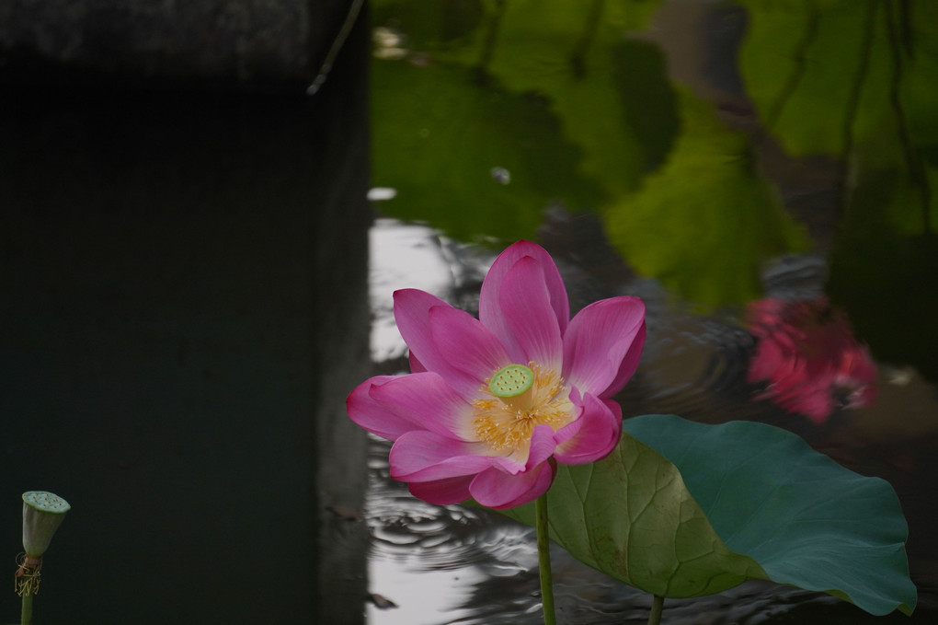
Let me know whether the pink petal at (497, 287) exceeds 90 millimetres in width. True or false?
False.

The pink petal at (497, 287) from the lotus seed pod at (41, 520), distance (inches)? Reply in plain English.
Going straight from the pink petal at (497, 287) to the lotus seed pod at (41, 520) covers 15.0 inches.

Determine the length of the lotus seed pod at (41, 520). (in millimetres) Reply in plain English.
The longest visible dimension of the lotus seed pod at (41, 520) is 45 millimetres.

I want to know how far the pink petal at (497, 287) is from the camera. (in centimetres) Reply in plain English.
The pink petal at (497, 287) appears at a camera distance of 113.9 centimetres.

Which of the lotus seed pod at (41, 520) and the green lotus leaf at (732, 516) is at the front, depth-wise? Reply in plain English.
Looking at the lotus seed pod at (41, 520) and the green lotus leaf at (732, 516), what sits nearer the lens is the lotus seed pod.

